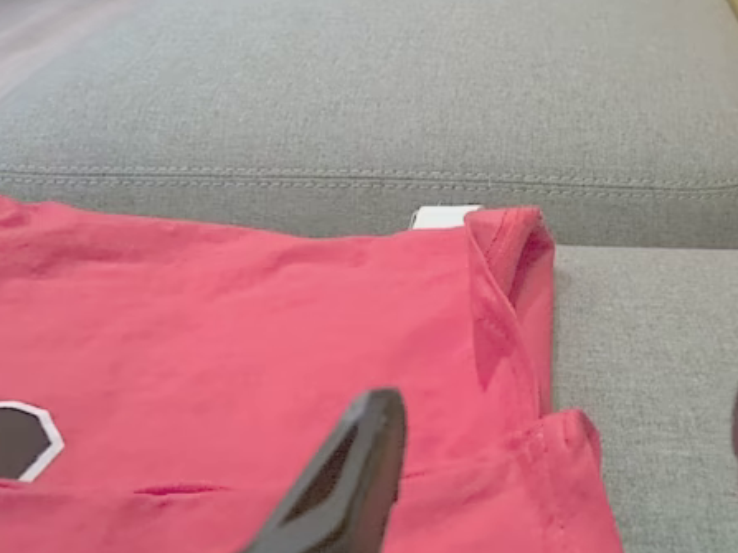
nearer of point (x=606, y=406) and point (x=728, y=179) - point (x=606, y=406)
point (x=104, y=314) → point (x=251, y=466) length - 9.3 centimeters
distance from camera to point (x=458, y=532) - 17.7 centimeters
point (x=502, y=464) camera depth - 19.0 centimeters
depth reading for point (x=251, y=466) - 21.3 centimeters
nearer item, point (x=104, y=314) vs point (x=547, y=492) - point (x=547, y=492)
